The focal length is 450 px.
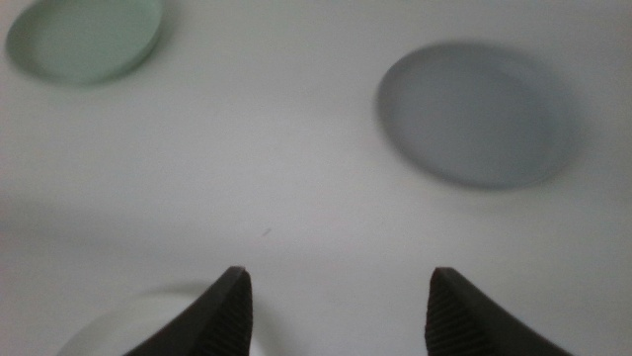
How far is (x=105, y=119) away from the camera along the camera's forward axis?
1.561 ft

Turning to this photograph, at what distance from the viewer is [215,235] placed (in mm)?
397

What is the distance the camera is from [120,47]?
0.48 m

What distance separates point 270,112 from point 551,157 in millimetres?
272

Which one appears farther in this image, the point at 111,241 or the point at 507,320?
the point at 111,241

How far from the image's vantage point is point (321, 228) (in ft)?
1.30

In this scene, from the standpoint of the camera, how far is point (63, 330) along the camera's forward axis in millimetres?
369

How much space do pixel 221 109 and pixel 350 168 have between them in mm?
153

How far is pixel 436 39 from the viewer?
19.44 inches

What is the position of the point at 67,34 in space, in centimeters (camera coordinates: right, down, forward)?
(-28.0, -16.0, 50.5)

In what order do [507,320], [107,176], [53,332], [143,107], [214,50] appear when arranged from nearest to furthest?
[507,320] < [53,332] < [107,176] < [143,107] < [214,50]

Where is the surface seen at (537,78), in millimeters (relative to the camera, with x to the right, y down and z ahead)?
(223, -99, 452)

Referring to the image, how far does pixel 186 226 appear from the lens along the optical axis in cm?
40.4

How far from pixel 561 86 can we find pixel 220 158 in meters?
0.34

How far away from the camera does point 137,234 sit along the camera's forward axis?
1.326 feet

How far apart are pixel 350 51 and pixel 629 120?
281mm

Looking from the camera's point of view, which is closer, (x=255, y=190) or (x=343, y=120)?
(x=255, y=190)
